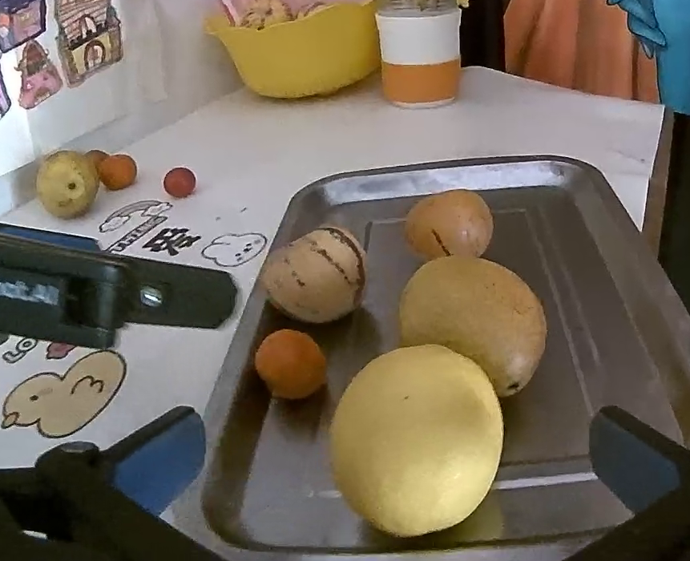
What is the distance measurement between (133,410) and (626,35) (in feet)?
2.62

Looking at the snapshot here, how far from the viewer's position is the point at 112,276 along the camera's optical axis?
0.14 m

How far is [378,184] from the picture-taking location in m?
0.41

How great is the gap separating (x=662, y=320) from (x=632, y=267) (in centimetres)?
4.7

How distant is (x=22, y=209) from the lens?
481mm

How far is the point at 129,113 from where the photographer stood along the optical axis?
57.5cm

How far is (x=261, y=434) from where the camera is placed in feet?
0.79

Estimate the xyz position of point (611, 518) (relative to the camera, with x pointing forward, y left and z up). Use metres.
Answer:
(0.176, -0.088, -0.081)

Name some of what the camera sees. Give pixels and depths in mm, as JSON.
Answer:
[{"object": "white table", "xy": [551, 125], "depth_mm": 503}, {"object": "small round orange fruit", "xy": [291, 363], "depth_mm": 245}, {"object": "tan-orange round fruit", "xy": [449, 223], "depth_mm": 299}, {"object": "small red fruit", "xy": [180, 181], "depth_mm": 449}, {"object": "yellow-green pear-like fruit", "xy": [68, 185], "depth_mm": 423}, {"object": "bigger yellow-green oval fruit", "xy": [473, 323], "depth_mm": 216}]

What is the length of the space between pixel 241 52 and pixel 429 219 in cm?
37.7

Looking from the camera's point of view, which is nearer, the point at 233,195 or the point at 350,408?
the point at 350,408

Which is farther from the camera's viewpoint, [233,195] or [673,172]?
[673,172]

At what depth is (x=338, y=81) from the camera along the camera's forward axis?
60.3 cm

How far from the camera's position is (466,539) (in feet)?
0.60

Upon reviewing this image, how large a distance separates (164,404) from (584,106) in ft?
1.57

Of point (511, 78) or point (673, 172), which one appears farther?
point (673, 172)

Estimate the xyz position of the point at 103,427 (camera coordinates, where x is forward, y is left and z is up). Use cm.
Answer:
(25.4, 11.1, -6.7)

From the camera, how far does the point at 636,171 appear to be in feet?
1.35
